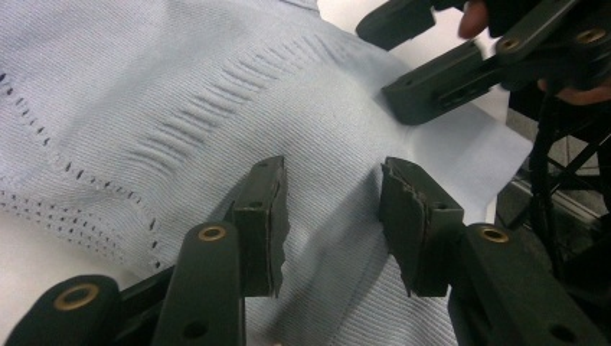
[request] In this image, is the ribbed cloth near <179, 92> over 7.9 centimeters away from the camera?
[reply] yep
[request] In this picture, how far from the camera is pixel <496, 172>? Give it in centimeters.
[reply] 16.0 centimeters
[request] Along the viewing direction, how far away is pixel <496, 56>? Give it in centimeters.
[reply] 11.7 centimeters
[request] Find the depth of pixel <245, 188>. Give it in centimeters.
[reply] 8.3 centimeters
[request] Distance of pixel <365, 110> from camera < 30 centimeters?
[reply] yep
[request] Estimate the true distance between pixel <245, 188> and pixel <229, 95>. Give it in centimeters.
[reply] 4.3 centimeters
